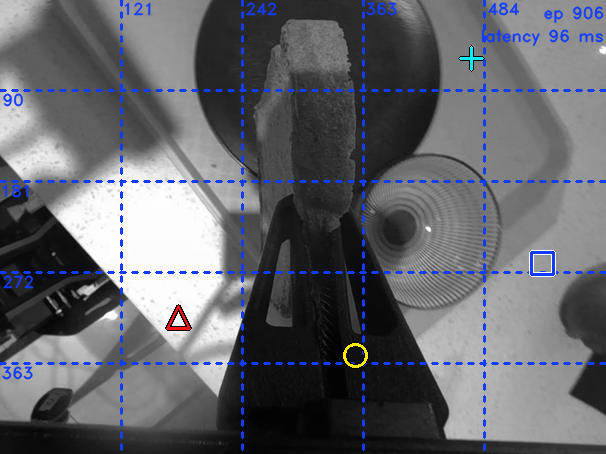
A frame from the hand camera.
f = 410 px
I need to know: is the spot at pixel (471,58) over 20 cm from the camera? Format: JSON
{"value": true}
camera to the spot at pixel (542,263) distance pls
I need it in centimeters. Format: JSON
{"value_cm": 39.1}
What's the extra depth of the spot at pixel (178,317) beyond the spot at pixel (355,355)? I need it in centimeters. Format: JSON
{"value_cm": 24.6}
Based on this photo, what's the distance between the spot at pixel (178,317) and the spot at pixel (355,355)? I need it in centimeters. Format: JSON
{"value_cm": 27.5}
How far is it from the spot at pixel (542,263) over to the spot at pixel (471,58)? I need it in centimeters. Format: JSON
{"value_cm": 19.6}
